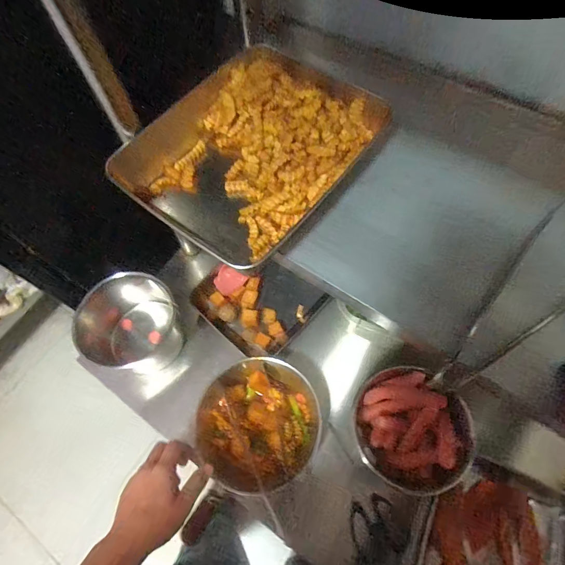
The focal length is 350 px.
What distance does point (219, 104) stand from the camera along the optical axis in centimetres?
48.5

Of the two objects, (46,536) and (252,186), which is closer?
(252,186)

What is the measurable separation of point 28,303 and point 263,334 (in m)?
1.16

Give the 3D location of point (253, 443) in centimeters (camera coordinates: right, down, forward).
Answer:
(-4.5, 24.4, 53.9)

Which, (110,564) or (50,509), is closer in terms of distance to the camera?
(110,564)

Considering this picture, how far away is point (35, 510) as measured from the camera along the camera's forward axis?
1.38m

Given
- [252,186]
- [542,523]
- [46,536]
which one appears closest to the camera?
[252,186]

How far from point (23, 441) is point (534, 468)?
66.23 inches

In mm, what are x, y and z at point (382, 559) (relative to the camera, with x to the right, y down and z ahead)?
(139, 385, 494)

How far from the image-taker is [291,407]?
22.08 inches

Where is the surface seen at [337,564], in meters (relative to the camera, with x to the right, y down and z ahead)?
(0.076, 0.391, 0.493)

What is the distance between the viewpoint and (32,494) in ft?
4.55

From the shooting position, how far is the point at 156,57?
16.58 inches

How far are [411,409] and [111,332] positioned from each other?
0.52 metres

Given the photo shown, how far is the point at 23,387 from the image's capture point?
1.41 m

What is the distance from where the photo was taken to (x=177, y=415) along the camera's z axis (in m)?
0.67

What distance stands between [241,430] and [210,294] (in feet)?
0.78

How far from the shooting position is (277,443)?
539 mm

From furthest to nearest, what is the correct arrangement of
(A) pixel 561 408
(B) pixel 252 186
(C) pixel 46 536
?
(C) pixel 46 536 → (B) pixel 252 186 → (A) pixel 561 408

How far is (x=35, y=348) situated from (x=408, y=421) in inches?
59.02

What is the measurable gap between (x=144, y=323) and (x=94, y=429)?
120.8 cm

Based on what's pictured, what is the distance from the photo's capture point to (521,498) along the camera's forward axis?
1.627 feet
